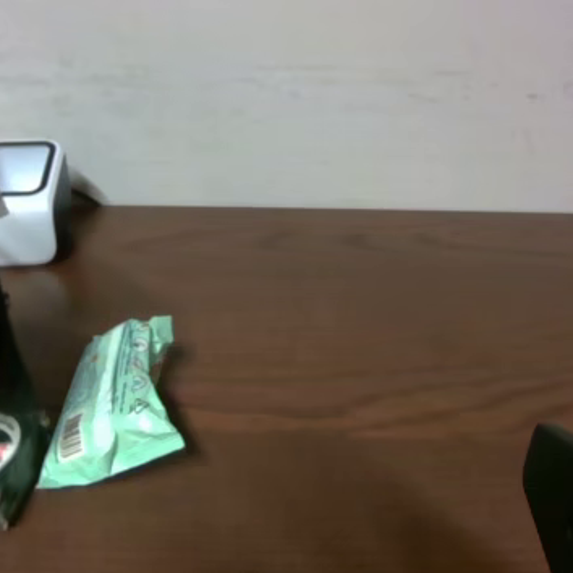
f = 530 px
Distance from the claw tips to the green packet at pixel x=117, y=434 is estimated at 0.201m.
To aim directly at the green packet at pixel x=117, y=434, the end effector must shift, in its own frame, down.
